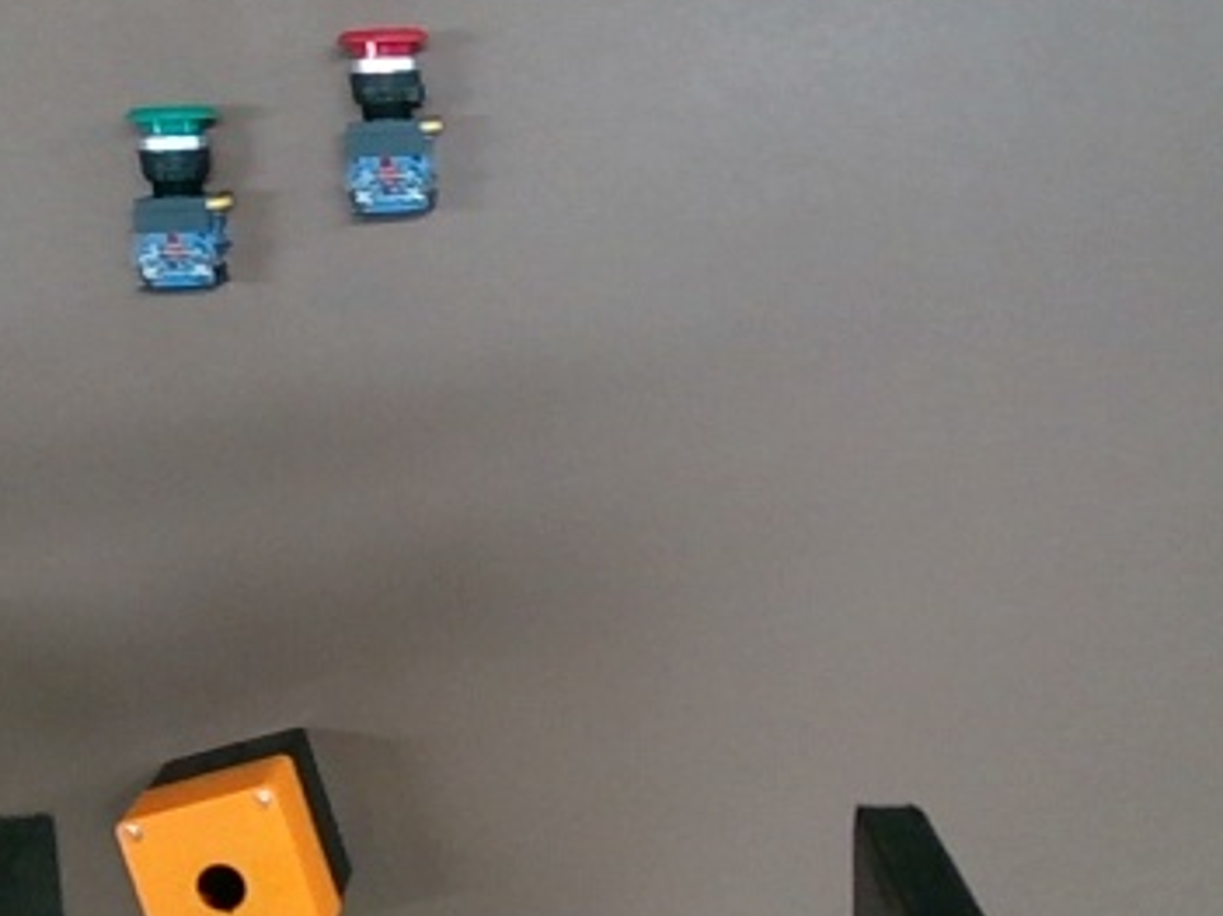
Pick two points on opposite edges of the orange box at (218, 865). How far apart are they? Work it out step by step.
Real size ≈ 8.7 cm
Endpoints: (138, 891), (334, 829)
Size in pixels = √((334 - 138)² + (891 - 829)²) = 206 px
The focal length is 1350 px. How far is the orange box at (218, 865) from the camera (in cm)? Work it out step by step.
Depth = focal length · real size / size in pixels = 1350 · 8.7 / 206 = 57.0 cm
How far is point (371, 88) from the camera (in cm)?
56.8
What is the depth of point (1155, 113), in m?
0.581
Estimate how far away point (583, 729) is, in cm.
62.8
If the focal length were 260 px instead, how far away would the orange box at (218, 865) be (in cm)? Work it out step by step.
Depth = focal length · real size / size in pixels = 260 · 8.7 / 206 = 11.0 cm
